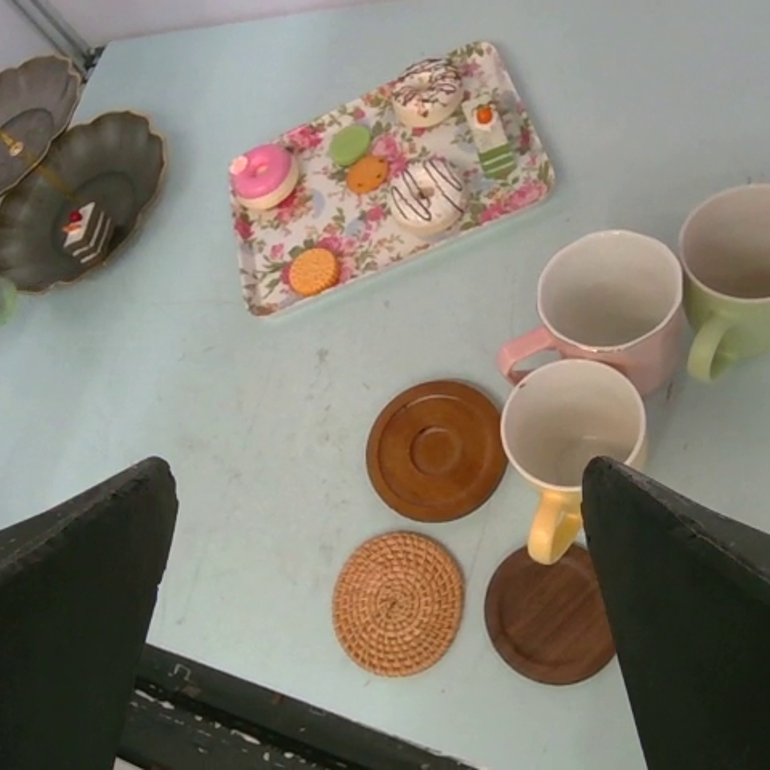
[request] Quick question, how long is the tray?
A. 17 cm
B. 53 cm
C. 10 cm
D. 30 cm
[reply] D.
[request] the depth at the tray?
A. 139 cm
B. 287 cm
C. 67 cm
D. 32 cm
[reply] C.
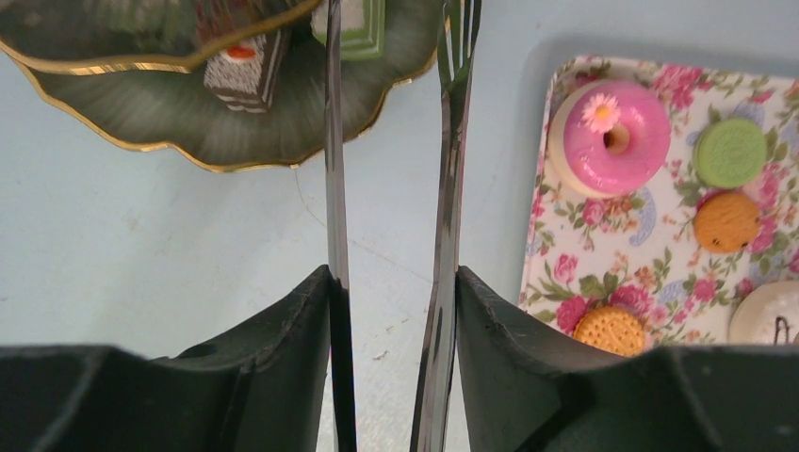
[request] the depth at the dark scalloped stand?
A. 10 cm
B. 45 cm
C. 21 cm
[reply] C.
